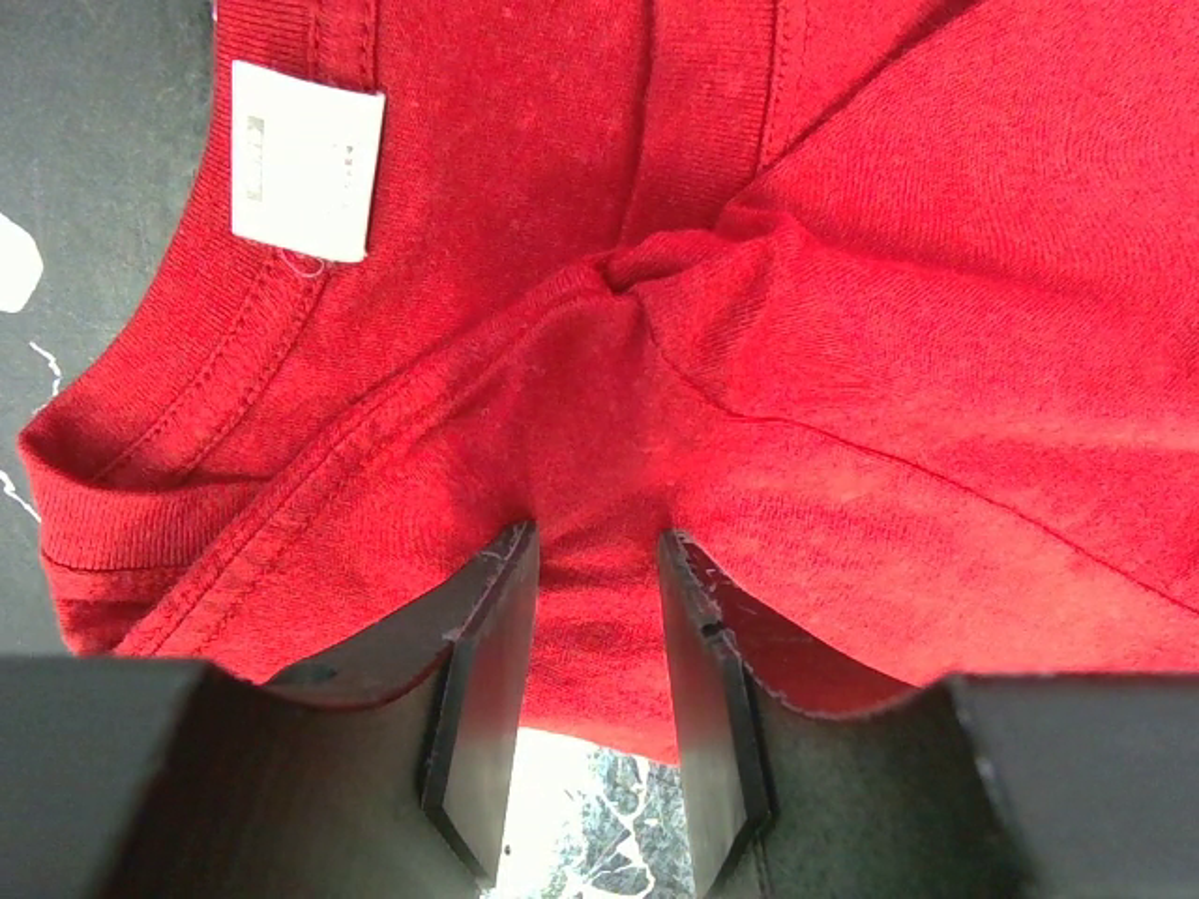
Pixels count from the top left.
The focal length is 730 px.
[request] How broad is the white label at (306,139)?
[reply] around 2.1 cm
